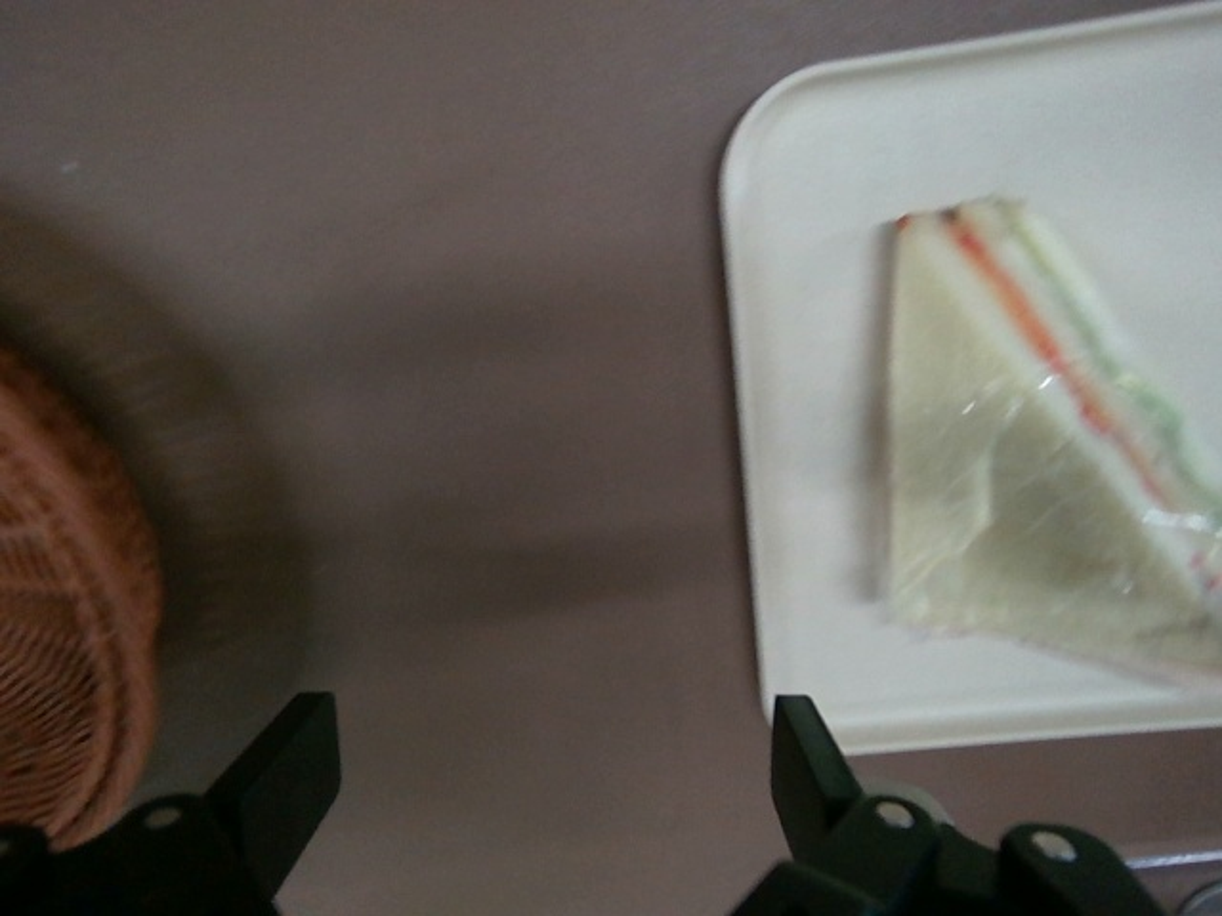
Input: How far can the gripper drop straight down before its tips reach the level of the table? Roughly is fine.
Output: 13cm
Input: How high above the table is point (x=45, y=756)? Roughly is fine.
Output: 2cm
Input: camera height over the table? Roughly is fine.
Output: 27cm
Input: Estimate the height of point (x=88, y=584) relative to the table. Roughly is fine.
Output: 6cm
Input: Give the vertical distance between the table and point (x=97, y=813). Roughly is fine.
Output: 6cm
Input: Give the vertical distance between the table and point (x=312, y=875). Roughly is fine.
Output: 0cm
